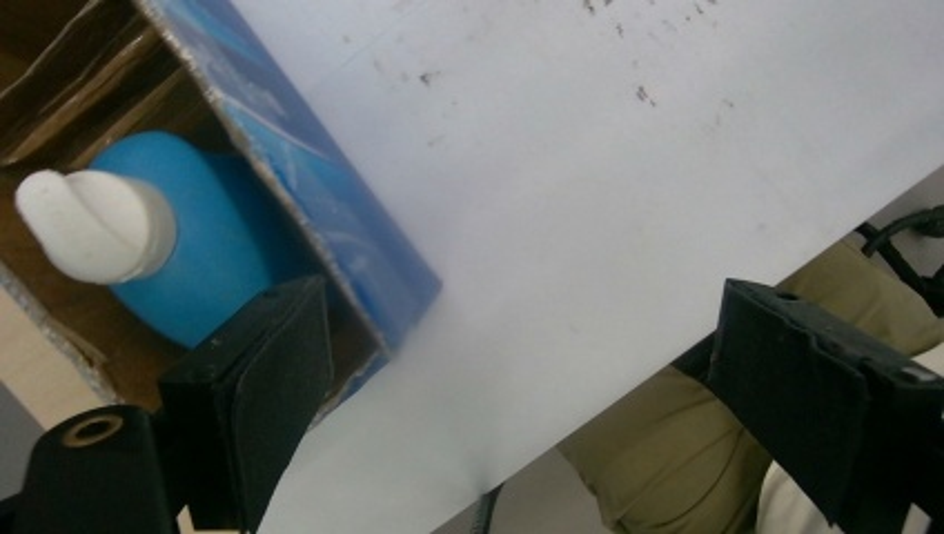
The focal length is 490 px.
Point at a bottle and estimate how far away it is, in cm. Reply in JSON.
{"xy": [161, 225], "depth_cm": 14.6}
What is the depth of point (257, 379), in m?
0.070
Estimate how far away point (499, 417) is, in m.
0.344
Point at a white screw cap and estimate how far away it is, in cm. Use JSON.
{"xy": [96, 214], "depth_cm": 13.2}
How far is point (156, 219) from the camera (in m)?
0.144
